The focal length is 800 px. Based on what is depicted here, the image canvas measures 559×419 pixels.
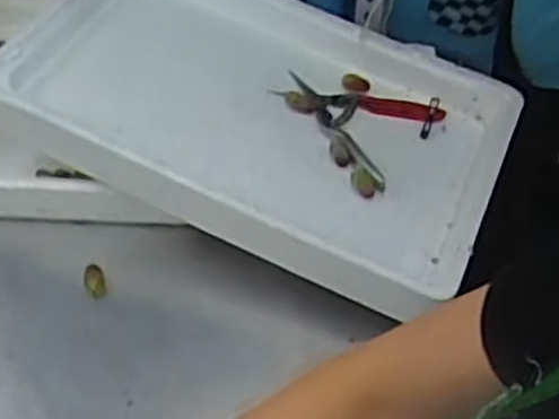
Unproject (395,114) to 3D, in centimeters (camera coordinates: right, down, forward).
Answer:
(12.5, -10.2, 85.8)

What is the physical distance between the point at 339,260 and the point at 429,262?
104 millimetres

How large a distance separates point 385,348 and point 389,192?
14.79 inches

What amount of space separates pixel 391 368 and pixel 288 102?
467mm

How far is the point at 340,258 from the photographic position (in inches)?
26.83

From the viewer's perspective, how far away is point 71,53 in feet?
2.65

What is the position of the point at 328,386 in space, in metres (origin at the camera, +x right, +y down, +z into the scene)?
(0.026, 0.095, 0.431)

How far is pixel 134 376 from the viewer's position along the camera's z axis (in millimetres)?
693

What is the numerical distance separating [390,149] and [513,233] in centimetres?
27.7

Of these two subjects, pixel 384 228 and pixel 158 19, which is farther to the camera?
pixel 158 19

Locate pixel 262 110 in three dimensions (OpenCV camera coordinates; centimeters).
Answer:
(-1.8, -10.3, 82.9)

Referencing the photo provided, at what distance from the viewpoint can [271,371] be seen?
72.6cm

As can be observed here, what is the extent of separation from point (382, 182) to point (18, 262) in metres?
0.38

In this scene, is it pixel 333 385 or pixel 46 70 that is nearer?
pixel 333 385

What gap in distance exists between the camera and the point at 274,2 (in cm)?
88.3

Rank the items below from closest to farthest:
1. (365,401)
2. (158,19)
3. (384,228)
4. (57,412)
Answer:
(365,401), (57,412), (384,228), (158,19)

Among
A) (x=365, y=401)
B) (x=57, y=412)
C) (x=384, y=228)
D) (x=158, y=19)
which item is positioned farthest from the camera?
(x=158, y=19)

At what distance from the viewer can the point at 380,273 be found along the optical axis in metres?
0.67

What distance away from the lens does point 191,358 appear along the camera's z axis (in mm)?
728

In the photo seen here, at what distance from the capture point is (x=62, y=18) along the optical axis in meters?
0.82

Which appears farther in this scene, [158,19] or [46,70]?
[158,19]

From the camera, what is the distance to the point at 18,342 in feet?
2.31

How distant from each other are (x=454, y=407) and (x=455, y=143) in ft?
1.60
